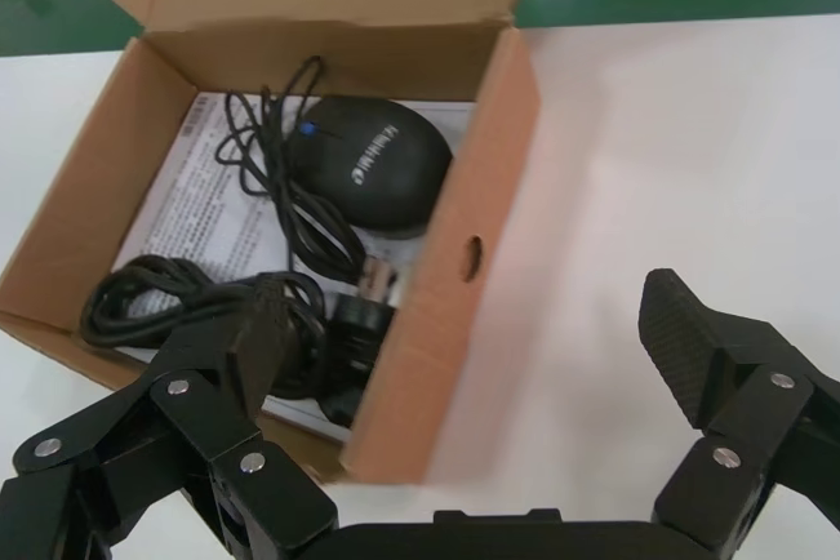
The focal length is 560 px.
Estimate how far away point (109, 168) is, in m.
0.331
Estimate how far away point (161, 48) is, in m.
0.340
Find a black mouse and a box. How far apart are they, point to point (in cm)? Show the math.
Black mouse: at (370, 156), depth ≈ 25.0 cm
Box: at (394, 5), depth ≈ 25.0 cm
Difference in the image plane ≈ 6.8 cm
Depth difference = 25.0 - 25.0 = 0.0 cm
Total distance = √(difference in the image plane² + depth difference²) = √(6.8² + 0.0²) = 6.8 cm
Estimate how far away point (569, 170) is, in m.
0.253
